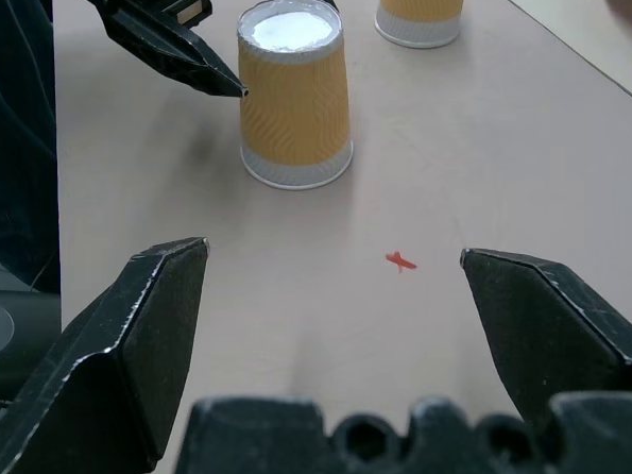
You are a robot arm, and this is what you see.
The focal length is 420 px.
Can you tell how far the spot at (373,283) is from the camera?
21.1 cm
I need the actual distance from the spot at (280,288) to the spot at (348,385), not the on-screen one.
5.6 cm
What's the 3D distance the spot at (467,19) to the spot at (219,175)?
25.6 cm
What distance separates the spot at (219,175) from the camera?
24.9 cm
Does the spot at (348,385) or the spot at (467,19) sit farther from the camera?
the spot at (467,19)
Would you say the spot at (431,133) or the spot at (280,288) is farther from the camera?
the spot at (431,133)
